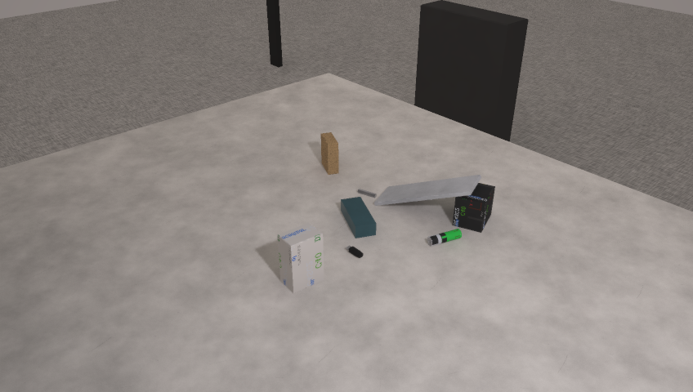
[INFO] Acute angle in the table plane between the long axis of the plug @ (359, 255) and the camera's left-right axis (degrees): 48
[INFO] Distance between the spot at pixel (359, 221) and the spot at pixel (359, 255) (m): 0.063
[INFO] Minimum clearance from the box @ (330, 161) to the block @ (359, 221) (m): 0.118
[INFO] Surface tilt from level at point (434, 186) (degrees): 22
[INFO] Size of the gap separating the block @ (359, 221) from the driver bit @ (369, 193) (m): 0.037
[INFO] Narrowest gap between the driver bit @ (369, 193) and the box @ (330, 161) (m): 0.071
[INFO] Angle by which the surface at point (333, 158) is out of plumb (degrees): 0
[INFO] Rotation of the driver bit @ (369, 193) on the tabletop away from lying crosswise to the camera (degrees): 30
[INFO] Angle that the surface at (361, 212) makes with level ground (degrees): 0
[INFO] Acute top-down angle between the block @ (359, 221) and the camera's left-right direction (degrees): 74
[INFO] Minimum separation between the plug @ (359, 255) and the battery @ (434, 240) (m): 0.097
